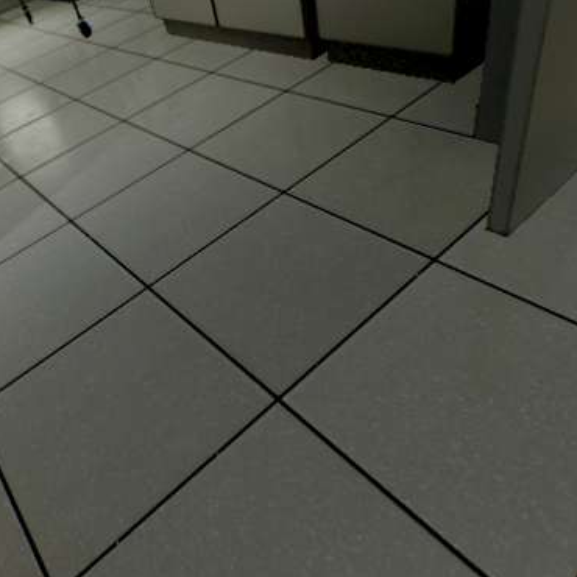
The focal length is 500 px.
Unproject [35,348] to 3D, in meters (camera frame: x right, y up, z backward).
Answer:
(-0.64, -0.15, -1.18)

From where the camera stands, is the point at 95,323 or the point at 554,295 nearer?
the point at 554,295

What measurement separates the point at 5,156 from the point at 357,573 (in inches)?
81.7

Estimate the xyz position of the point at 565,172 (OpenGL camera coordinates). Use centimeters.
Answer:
(66, 28, -130)

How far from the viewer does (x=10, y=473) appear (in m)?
0.94

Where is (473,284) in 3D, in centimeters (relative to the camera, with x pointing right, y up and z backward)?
(39, 1, -114)

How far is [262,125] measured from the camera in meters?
1.82

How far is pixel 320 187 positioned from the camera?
1.48 metres

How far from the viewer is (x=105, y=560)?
2.67ft

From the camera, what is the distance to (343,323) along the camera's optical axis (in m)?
1.11

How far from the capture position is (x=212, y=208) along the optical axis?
1492 mm

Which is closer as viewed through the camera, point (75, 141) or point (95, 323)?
point (95, 323)

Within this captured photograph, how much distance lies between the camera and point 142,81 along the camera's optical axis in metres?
2.35

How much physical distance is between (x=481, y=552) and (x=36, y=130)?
229 cm

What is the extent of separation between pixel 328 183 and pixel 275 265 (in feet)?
1.21

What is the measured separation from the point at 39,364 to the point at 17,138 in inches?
58.2

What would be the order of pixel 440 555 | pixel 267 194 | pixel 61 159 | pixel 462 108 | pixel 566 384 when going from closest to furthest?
pixel 440 555
pixel 566 384
pixel 267 194
pixel 462 108
pixel 61 159

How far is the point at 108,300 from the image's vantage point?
127 centimetres

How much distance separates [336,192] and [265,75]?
0.97 m

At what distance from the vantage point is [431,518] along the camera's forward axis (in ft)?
2.68

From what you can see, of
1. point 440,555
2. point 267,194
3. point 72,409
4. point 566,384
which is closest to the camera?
point 440,555

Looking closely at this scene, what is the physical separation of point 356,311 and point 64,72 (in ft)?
8.15

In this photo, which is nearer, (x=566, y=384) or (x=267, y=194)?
(x=566, y=384)
